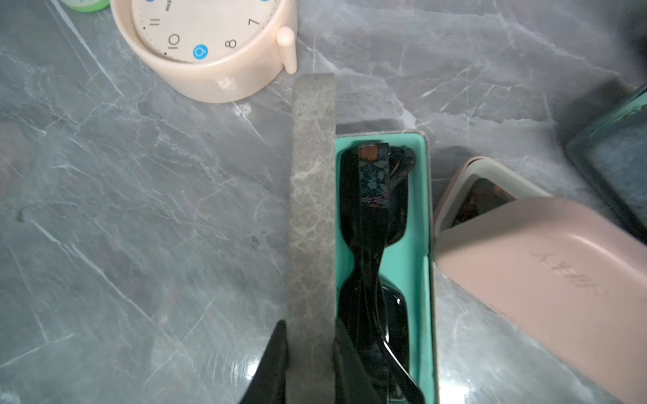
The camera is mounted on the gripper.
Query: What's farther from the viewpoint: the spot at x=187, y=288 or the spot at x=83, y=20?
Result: The spot at x=83, y=20.
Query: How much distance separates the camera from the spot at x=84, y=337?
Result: 16.4 centimeters.
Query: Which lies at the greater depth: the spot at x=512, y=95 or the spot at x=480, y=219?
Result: The spot at x=512, y=95.
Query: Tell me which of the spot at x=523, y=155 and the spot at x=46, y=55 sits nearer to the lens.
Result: The spot at x=523, y=155.
